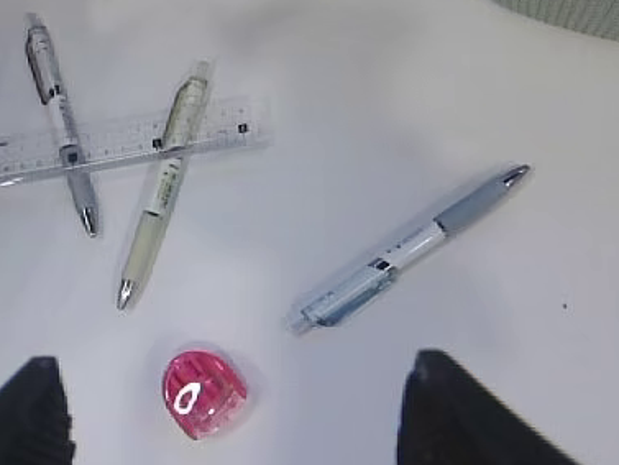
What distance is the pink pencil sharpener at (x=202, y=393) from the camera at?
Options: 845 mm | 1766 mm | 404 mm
404 mm
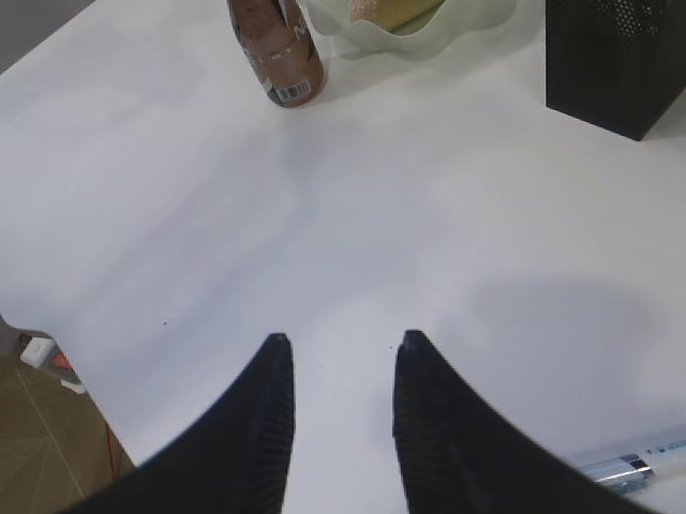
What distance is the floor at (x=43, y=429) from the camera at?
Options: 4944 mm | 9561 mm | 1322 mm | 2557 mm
1322 mm
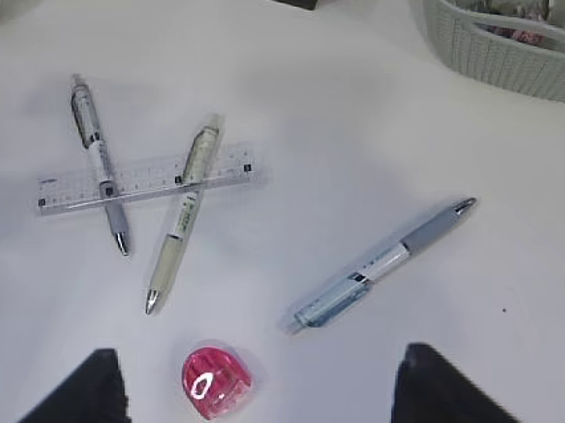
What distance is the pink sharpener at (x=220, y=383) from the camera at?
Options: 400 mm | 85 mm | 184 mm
400 mm
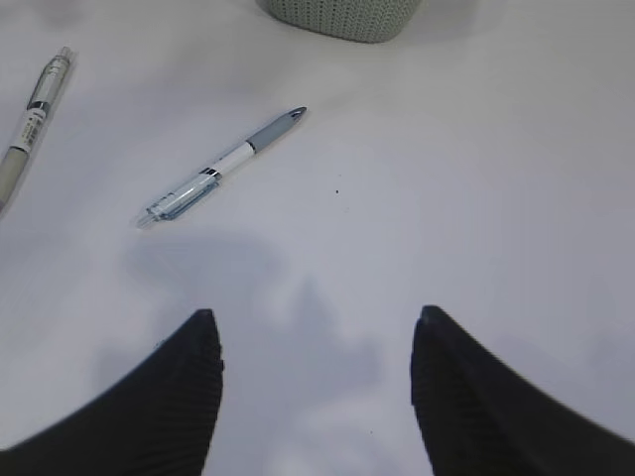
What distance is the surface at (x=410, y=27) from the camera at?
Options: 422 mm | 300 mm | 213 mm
422 mm
